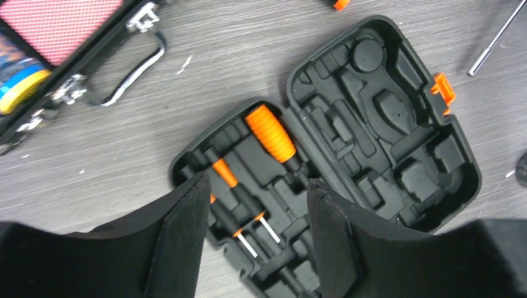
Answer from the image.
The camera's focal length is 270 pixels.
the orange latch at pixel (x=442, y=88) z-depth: 0.326 m
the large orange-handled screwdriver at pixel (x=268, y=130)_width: 0.028 m
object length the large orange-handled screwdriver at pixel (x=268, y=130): 0.078 m
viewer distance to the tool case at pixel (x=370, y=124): 0.313 m
